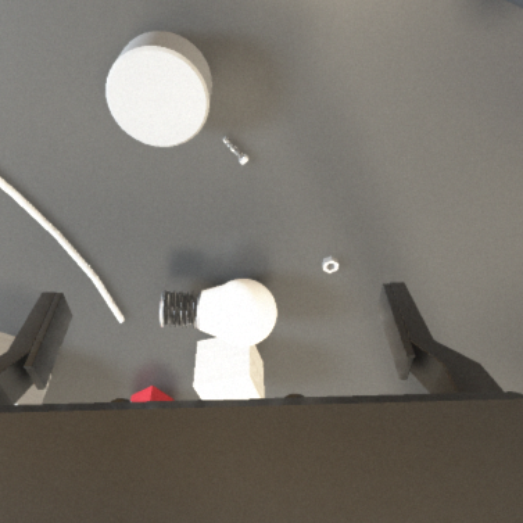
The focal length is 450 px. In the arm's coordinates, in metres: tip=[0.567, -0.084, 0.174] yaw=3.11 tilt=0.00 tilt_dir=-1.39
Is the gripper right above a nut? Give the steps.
Nut: at (330, 267)
Spot straight below the gripper: (232, 120)
Gap right in the image ~ 0.062 m
Gap up in the image ~ -0.107 m
Image right, in the arm's axes = (cos(yaw), sin(yaw)) = (cos(3.11), sin(3.11)) = (-1.000, 0.032)
Image up, in the arm's axes = (-sin(yaw), cos(yaw)) = (-0.032, -1.000)
Move = gap right * image right + gap up * image up = 0.062 * (-1.000, 0.032) + (-0.107) * (-0.032, -1.000) = (-0.059, 0.109) m
Goal = tip + move = (0.567, -0.084) + (-0.059, 0.109) = (0.508, 0.025) m
Distance to move = sqrt((-0.059)**2 + 0.109**2) = 0.124 m
Lined up (within 0.02 m)? 0.124 >= 0.02, so no
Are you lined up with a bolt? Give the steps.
Bolt: at (236, 151)
Spot straight below the gripper: (232, 120)
Gap right in the image ~ 0.002 m
Gap up in the image ~ -0.017 m
Image right, in the arm's axes = (cos(yaw), sin(yaw)) = (cos(3.11), sin(3.11)) = (-1.000, 0.032)
Image up, in the arm's axes = (-sin(yaw), cos(yaw)) = (-0.032, -1.000)
Move = gap right * image right + gap up * image up = 0.002 * (-1.000, 0.032) + (-0.017) * (-0.032, -1.000) = (-0.001, 0.017) m
Goal = tip + move = (0.567, -0.084) + (-0.001, 0.017) = (0.566, -0.067) m
Distance to move = sqrt((-0.001)**2 + 0.017**2) = 0.017 m
Lined up (within 0.02 m)? 0.017 < 0.02, so yes
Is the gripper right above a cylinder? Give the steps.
Cylinder: at (160, 89)
Spot straight below the gripper: (232, 120)
Gap right in the image ~ -0.031 m
Gap up in the image ~ 0.027 m
Image right, in the arm's axes = (cos(yaw), sin(yaw)) = (cos(3.11), sin(3.11)) = (-1.000, 0.032)
Image up, in the arm's axes = (-sin(yaw), cos(yaw)) = (-0.032, -1.000)
Move = gap right * image right + gap up * image up = -0.031 * (-1.000, 0.032) + 0.027 * (-0.032, -1.000) = (0.030, -0.028) m
Goal = tip + move = (0.567, -0.084) + (0.030, -0.028) = (0.597, -0.112) m
Distance to move = sqrt(0.030**2 + (-0.028)**2) = 0.041 m
Lined up (within 0.02 m)? 0.041 >= 0.02, so no
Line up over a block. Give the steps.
Block: at (228, 371)
Spot straight below the gripper: (232, 120)
Gap right in the image ~ -0.012 m
Gap up in the image ~ -0.178 m
Image right, in the arm's axes = (cos(yaw), sin(yaw)) = (cos(3.11), sin(3.11)) = (-1.000, 0.032)
Image up, in the arm's axes = (-sin(yaw), cos(yaw)) = (-0.032, -1.000)
Move = gap right * image right + gap up * image up = -0.012 * (-1.000, 0.032) + (-0.178) * (-0.032, -1.000) = (0.018, 0.178) m
Goal = tip + move = (0.567, -0.084) + (0.018, 0.178) = (0.585, 0.094) m
Distance to move = sqrt(0.018**2 + 0.178**2) = 0.179 m
Lined up before the move (within 0.02 m)? 0.179 >= 0.02, so no
